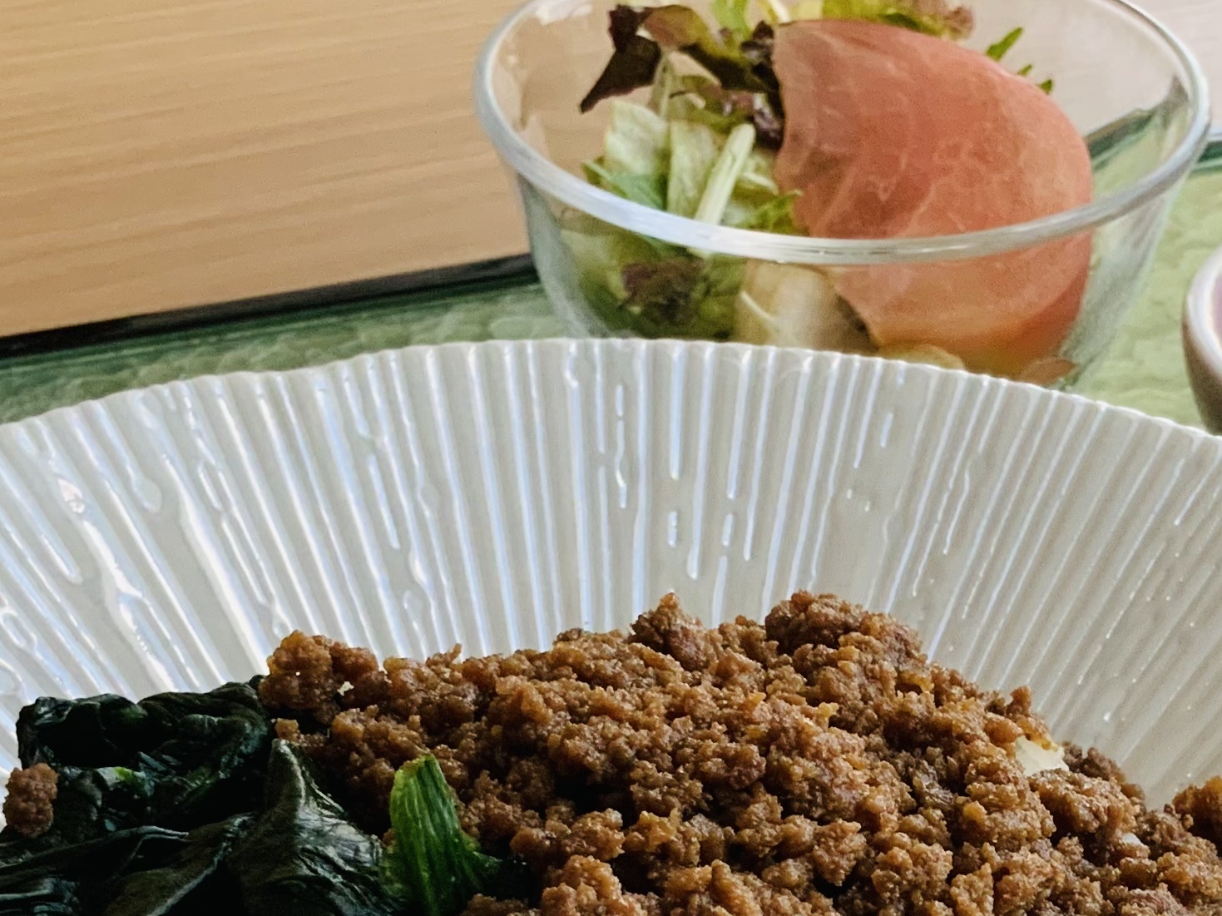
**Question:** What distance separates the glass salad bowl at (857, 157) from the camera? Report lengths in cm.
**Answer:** 48.6

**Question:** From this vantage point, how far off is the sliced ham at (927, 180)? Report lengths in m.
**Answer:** 0.482

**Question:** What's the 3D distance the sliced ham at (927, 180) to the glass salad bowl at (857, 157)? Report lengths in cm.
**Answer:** 1.2

